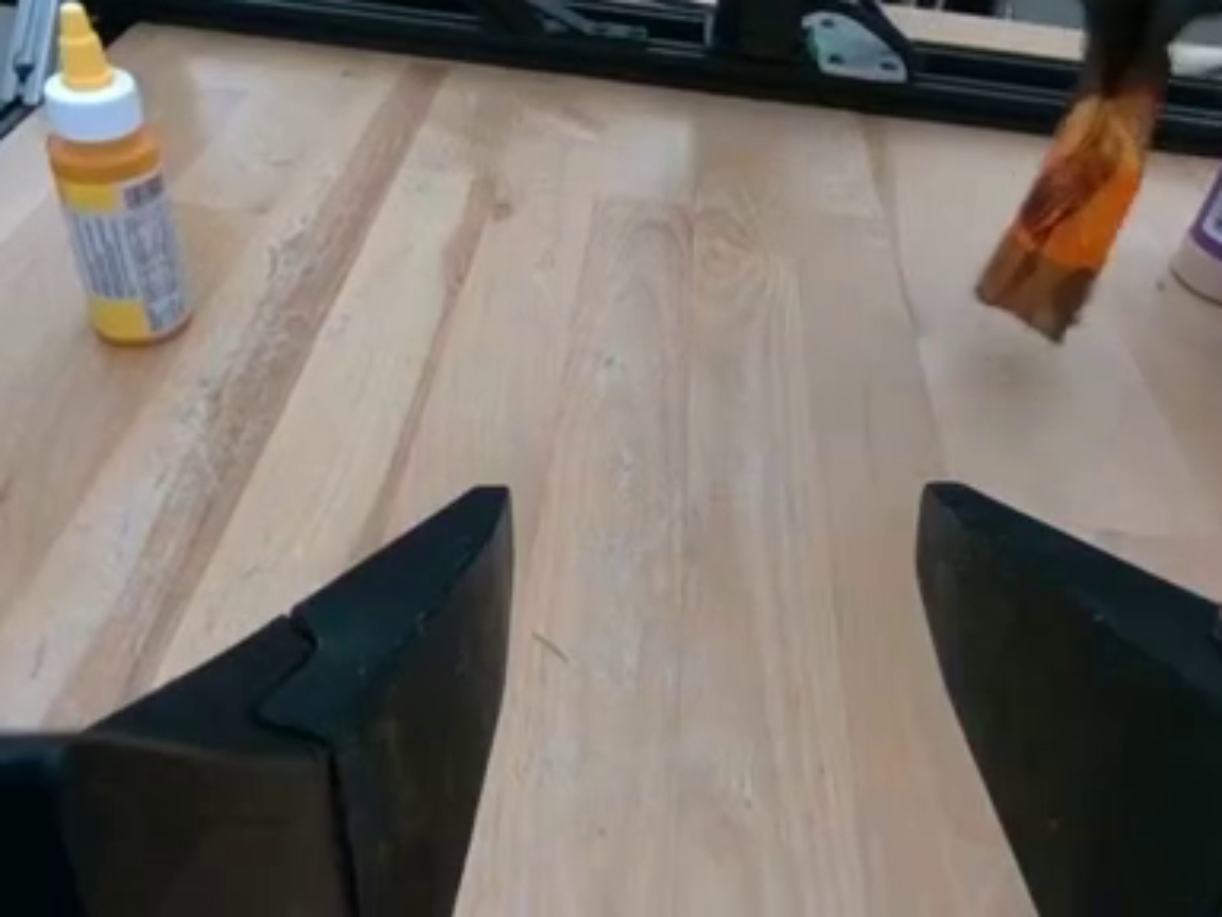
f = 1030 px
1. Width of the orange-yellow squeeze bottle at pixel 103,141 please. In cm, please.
3.2 cm.
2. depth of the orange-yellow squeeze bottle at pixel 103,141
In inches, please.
12.9 in.
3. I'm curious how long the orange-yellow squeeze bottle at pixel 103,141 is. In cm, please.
11.5 cm.
